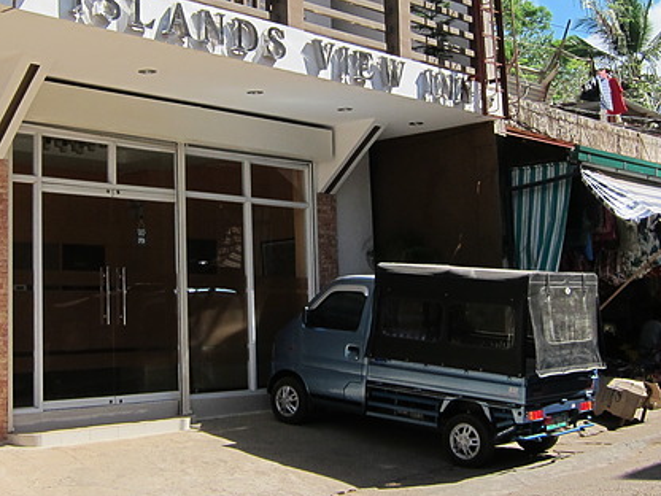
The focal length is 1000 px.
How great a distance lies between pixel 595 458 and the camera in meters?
10.9

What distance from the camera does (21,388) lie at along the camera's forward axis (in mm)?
10754

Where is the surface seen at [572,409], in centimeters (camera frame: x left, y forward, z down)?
(-254, 1068, 168)

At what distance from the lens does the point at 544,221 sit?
13903 millimetres

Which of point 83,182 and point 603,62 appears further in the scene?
point 603,62

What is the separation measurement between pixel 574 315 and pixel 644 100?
26.1m

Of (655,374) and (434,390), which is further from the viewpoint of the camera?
(655,374)

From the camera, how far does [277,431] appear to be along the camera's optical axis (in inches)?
459

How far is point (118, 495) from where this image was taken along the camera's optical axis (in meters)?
8.90

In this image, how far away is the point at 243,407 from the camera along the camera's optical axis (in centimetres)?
1284

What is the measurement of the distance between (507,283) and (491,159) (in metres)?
4.19

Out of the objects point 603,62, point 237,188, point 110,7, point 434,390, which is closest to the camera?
point 110,7

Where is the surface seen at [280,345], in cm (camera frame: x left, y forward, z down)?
(61, 1221, 118)

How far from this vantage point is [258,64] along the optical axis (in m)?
10.4

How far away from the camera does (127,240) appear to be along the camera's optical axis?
11950 mm

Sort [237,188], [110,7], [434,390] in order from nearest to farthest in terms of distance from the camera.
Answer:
[110,7] → [434,390] → [237,188]

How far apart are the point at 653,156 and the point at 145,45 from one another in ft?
36.5

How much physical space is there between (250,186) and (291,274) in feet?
4.63

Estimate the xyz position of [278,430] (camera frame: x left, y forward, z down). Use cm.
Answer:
(60, 1173, 210)

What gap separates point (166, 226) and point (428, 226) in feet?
13.8

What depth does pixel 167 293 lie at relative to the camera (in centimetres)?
1234

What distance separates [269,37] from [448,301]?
3358mm
